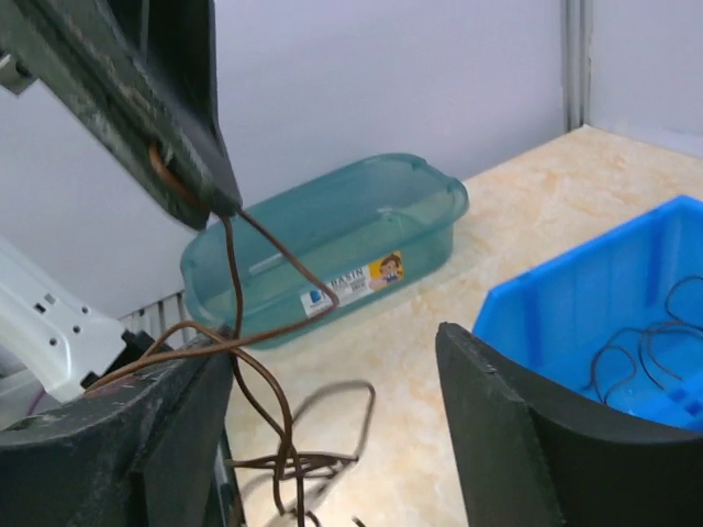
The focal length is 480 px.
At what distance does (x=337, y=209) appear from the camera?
28.79 inches

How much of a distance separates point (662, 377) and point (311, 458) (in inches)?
12.52

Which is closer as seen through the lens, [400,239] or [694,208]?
[694,208]

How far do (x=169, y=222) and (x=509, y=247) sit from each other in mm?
467

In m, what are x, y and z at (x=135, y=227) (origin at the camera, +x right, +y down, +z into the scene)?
(-0.302, -0.050, 0.662)

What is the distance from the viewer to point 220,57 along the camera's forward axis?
1.984 feet

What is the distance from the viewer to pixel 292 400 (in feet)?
1.640

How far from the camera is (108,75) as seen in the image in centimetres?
9.2

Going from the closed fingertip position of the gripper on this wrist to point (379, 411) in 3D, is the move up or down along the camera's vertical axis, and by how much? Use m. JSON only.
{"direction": "down", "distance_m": 0.122}

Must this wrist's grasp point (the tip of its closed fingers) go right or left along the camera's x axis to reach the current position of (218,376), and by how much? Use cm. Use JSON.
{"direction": "left", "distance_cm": 3.1}

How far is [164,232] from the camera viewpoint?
26.76 inches

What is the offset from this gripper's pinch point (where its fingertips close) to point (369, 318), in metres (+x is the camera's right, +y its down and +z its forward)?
(0.026, 0.045, 0.420)

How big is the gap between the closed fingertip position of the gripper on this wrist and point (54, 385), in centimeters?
30.6

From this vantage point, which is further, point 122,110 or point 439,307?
point 439,307

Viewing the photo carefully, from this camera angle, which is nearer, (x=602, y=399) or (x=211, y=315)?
(x=602, y=399)

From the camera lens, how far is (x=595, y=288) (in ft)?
1.376

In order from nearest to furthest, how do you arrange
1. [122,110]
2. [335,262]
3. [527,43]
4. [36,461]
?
[36,461] → [122,110] → [335,262] → [527,43]

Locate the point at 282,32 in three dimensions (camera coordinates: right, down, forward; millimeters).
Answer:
(-90, -302, 619)

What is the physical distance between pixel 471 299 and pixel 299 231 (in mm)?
294

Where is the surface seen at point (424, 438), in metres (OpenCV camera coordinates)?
(0.065, 0.157, 0.423)

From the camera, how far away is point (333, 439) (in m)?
0.449

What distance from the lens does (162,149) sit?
0.323ft

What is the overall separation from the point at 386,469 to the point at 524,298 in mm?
189

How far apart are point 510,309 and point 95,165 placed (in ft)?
1.749

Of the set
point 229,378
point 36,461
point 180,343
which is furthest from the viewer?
point 180,343

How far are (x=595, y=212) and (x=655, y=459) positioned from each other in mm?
642

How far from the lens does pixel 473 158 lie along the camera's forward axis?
821mm
